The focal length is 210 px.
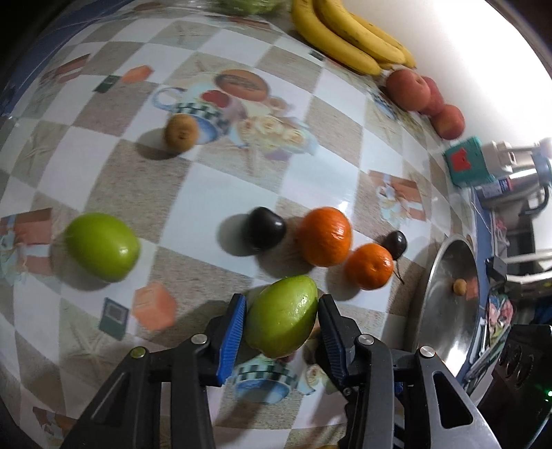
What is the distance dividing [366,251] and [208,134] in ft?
0.475

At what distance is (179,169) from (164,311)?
0.093 metres

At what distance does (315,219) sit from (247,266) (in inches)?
2.06

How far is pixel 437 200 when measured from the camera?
0.775ft

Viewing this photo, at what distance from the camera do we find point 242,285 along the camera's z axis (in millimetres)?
133

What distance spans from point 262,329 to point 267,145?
128 mm

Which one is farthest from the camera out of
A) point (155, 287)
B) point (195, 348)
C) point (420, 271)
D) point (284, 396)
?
point (420, 271)

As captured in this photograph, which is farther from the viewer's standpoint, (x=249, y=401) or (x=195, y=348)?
(x=249, y=401)

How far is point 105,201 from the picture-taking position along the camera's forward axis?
0.104 m

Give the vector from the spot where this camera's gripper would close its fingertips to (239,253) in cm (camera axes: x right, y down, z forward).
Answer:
(-2.6, -2.8, 0.4)

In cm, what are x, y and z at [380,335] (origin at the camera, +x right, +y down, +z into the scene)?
(9.6, 8.8, 17.3)

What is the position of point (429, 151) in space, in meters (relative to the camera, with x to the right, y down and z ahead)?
(0.235, -0.144, 0.250)

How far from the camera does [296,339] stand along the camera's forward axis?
104 mm

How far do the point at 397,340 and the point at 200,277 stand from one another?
200mm

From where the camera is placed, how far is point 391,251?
168mm

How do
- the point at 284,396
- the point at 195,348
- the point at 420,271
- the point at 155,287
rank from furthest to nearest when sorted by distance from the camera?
the point at 420,271, the point at 284,396, the point at 155,287, the point at 195,348

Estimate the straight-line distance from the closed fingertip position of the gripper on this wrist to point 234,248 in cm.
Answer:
4.3

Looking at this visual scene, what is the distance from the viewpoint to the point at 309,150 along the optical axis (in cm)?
16.4

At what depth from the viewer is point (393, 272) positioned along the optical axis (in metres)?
0.186

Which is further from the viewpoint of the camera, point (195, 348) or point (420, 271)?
point (420, 271)

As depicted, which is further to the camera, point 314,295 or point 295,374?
point 295,374

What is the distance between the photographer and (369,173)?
186 millimetres

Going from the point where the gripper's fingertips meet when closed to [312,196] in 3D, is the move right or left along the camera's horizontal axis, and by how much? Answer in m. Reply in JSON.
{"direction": "right", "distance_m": 0.026}

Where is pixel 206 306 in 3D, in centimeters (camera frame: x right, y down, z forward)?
(-4.6, 4.0, 12.3)

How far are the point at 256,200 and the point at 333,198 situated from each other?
6.5cm

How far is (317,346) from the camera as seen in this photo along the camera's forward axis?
14.8 cm

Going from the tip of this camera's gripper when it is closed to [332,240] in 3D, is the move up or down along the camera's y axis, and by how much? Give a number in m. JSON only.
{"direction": "up", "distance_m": 0.036}
